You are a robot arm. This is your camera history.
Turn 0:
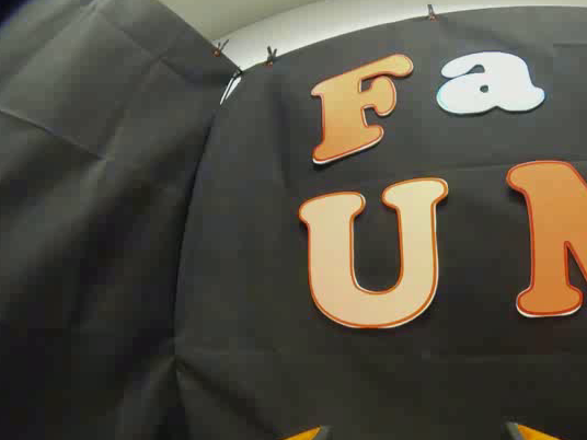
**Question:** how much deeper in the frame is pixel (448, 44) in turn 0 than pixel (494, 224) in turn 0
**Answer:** 20.1 centimetres.

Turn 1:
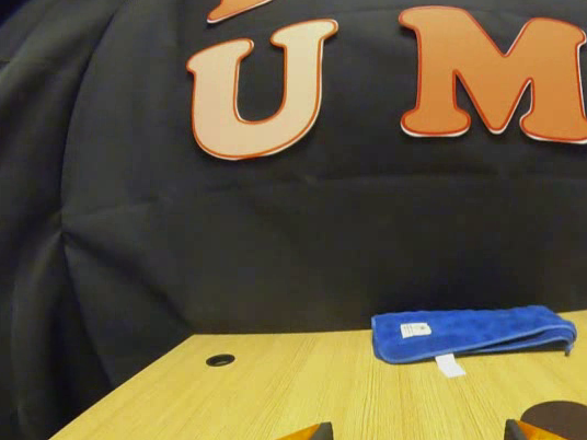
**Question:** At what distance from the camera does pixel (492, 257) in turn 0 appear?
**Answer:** 55.0 centimetres.

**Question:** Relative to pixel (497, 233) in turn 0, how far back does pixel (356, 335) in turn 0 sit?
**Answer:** 8.6 centimetres.

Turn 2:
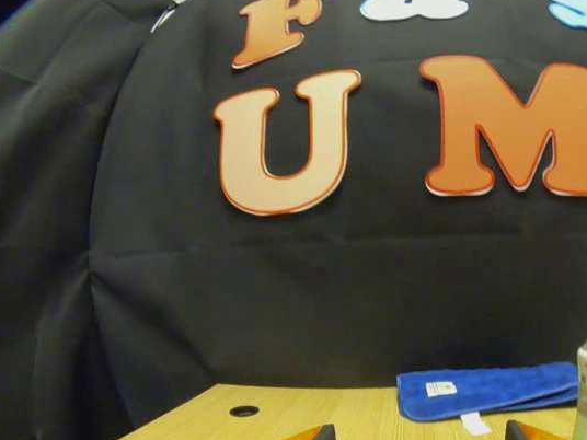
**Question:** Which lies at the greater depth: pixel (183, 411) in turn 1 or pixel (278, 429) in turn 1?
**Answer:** Pixel (183, 411) in turn 1.

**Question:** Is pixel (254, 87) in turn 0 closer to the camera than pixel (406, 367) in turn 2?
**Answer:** No.

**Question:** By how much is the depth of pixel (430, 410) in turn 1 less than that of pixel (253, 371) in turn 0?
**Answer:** 39.0 centimetres.

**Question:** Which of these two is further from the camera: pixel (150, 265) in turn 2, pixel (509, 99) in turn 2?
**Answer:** Pixel (150, 265) in turn 2.

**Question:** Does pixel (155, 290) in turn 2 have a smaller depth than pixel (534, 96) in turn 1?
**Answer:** No.

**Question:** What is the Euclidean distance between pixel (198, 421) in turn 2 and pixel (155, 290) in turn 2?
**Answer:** 34.1 centimetres.

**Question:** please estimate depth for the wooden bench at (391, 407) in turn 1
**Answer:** 35.2 centimetres.

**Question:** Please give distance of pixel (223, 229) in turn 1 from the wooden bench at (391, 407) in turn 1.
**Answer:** 50.0 centimetres.

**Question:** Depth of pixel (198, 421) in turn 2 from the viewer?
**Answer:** 50.7 centimetres.

